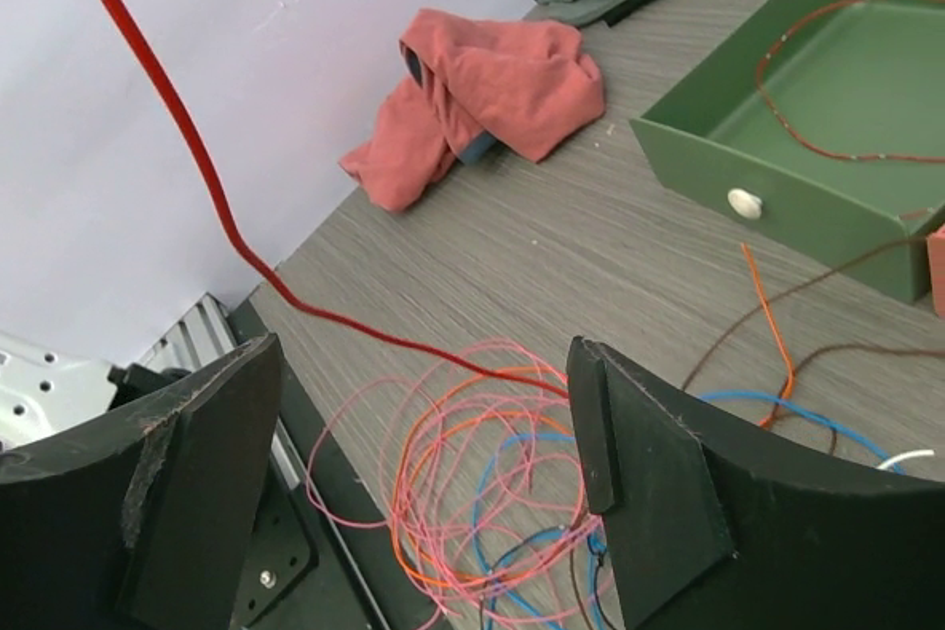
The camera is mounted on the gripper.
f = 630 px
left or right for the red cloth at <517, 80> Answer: Right
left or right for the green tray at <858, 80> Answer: Right
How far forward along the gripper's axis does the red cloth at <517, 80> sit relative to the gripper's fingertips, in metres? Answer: 0.383 m
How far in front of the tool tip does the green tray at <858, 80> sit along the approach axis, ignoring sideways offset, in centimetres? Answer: 28.0 cm
